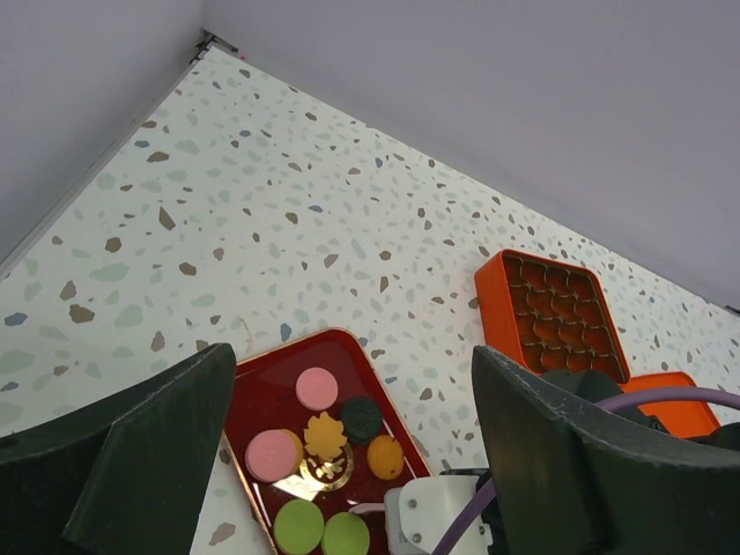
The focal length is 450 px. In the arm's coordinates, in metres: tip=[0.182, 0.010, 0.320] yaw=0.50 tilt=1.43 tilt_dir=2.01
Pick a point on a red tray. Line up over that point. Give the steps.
Red tray: pixel (266, 404)
Spot straight below the gripper: (228, 491)
Offset right in the picture ≈ 0.023 m
Offset up in the picture ≈ 0.080 m
Picture right, in the arm's axes = (cos(yaw), sin(yaw)) = (cos(0.50), sin(0.50)) = (0.878, 0.479)
Picture up, in the arm's axes = (-sin(yaw), cos(yaw)) = (-0.479, 0.878)
Move = offset right × picture right + offset up × picture up = 0.023 × (0.878, 0.479) + 0.080 × (-0.479, 0.878) = (-0.018, 0.081) m
New position = tip + move = (0.182, 0.010) + (-0.018, 0.081) = (0.164, 0.091) m
Length of the move = √((-0.018)² + 0.081²) = 0.083 m
Lined up before the move (within 0.02 m)? 0.083 ≥ 0.02, so no
